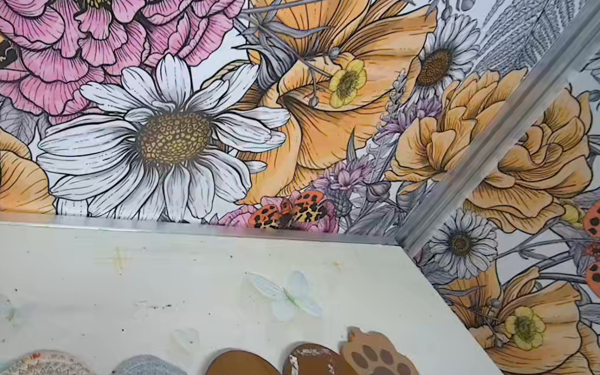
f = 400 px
<question>camera to the spot at pixel (177, 203) distance pls
A: 60.1 cm
B: 250.5 cm
C: 29.5 cm
D: 122.7 cm</question>
<answer>A</answer>
<question>What's the distance to the spot at pixel (169, 317) from the camera position?
A: 45.5 cm
B: 23.1 cm
C: 89.7 cm
D: 176.6 cm</question>
<answer>A</answer>
<question>Tell me how far into the scene the spot at pixel (58, 283) sits, measured from the camera.
A: 87.1 cm
B: 40.8 cm
C: 19.1 cm</question>
<answer>B</answer>
<question>Of the two, the spot at pixel (98, 122) and the spot at pixel (382, 179), which one is farther back?
A: the spot at pixel (382, 179)
B: the spot at pixel (98, 122)</question>
<answer>A</answer>
